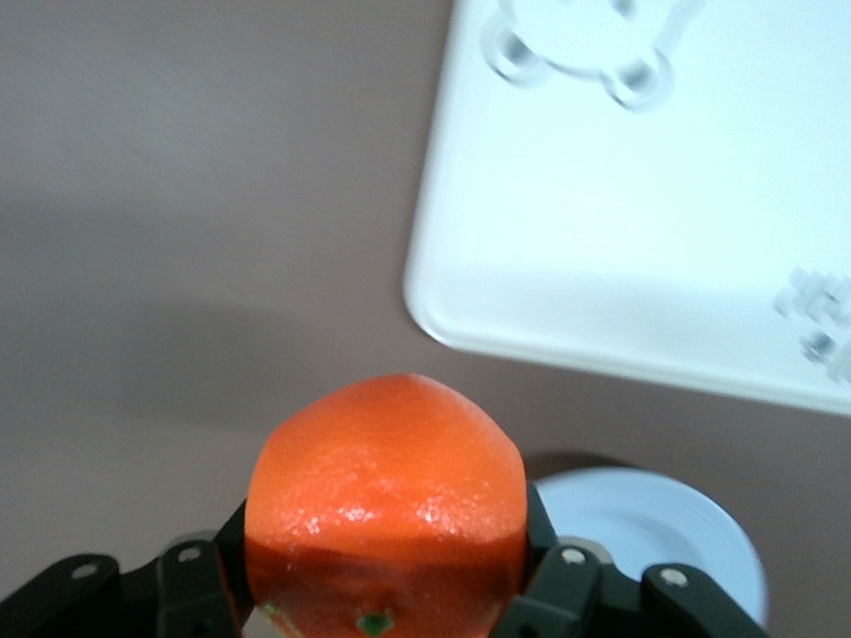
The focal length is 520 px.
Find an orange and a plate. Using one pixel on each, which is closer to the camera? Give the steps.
Orange: pixel (386, 508), depth ≈ 10.6 cm
Plate: pixel (652, 519), depth ≈ 33.1 cm
Depths: 10.6 < 33.1
Closer to the camera: orange
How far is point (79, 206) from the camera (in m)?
0.295
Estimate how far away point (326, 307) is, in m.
0.313
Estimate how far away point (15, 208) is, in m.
0.294
